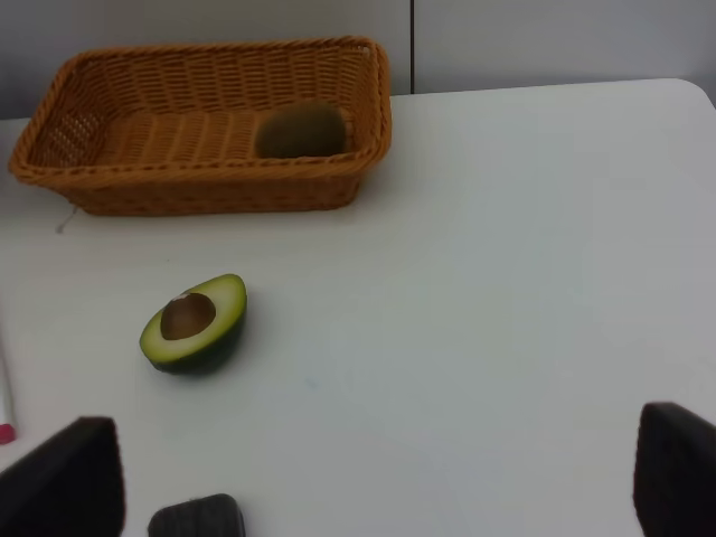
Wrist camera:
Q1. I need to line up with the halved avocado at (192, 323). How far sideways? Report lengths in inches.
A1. 4.0 inches left.

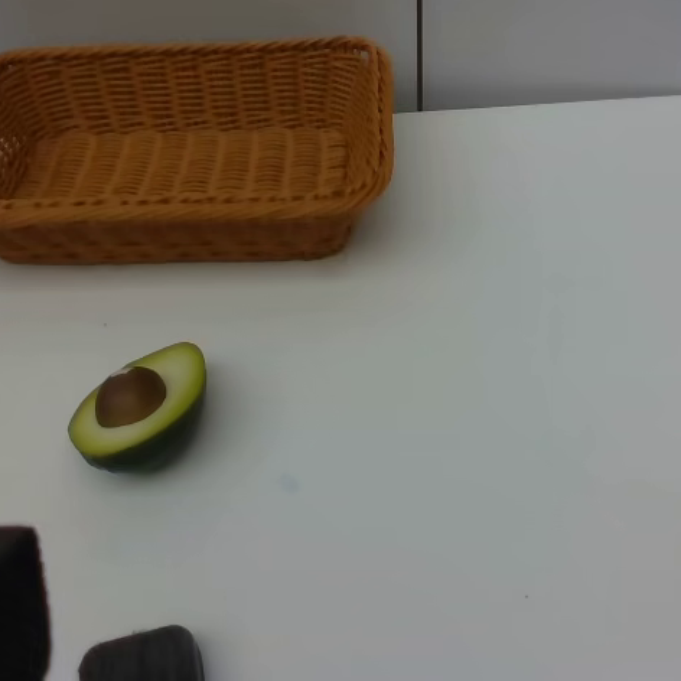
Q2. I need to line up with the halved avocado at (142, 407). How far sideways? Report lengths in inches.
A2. 3.9 inches left.

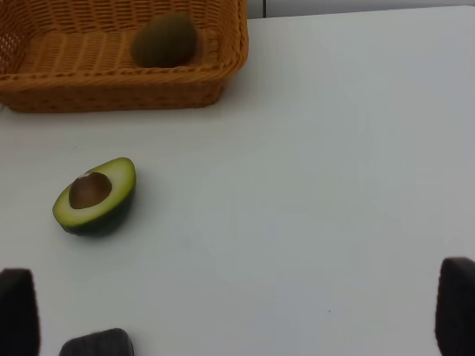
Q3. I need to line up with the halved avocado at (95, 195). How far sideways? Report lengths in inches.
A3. 3.9 inches left.

